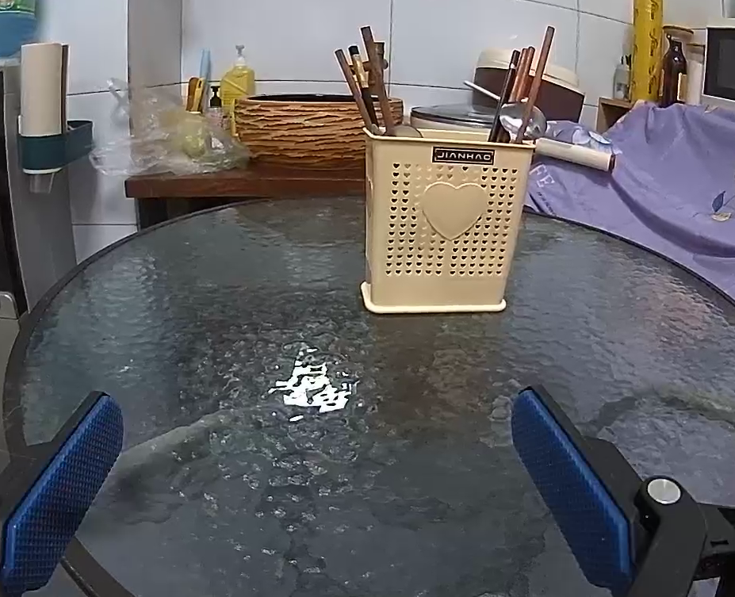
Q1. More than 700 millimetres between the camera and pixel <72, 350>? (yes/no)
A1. No

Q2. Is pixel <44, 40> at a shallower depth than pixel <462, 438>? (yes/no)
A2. No

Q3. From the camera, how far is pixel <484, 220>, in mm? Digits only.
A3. 407

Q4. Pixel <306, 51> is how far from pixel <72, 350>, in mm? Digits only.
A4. 1139

